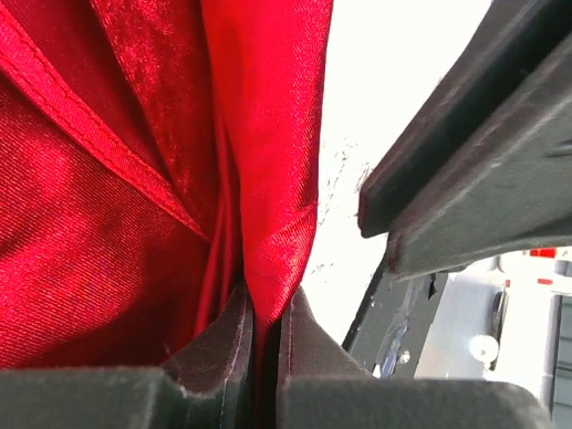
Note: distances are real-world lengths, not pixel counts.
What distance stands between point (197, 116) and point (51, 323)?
6.8 centimetres

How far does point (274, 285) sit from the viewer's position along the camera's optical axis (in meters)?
0.109

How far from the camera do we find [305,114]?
105 mm

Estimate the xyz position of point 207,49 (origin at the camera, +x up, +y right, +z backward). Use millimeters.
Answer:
(49, -23, -131)

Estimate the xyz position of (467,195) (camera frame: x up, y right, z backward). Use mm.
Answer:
(4, 34, -80)

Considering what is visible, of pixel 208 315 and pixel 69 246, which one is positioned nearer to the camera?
pixel 69 246

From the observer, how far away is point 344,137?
0.222 m

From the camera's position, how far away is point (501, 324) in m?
0.796

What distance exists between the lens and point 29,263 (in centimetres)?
9.3

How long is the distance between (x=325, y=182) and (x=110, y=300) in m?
0.122

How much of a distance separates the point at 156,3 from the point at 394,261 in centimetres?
8.9

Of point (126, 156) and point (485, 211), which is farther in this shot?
point (126, 156)

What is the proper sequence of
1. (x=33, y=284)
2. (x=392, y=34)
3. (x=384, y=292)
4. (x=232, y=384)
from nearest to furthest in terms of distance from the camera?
(x=232, y=384)
(x=33, y=284)
(x=392, y=34)
(x=384, y=292)

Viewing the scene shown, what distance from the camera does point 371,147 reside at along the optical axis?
251mm

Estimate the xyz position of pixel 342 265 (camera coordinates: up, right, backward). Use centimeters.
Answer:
(-2.8, 3.0, -22.9)

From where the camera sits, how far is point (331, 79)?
0.207m

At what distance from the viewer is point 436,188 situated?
8.4cm

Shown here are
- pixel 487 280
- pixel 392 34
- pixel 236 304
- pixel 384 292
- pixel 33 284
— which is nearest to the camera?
pixel 33 284

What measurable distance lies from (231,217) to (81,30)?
0.061 meters

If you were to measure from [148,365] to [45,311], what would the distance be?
0.037m

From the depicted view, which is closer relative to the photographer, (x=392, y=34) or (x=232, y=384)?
(x=232, y=384)

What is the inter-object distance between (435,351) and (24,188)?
415 millimetres

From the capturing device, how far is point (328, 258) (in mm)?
215
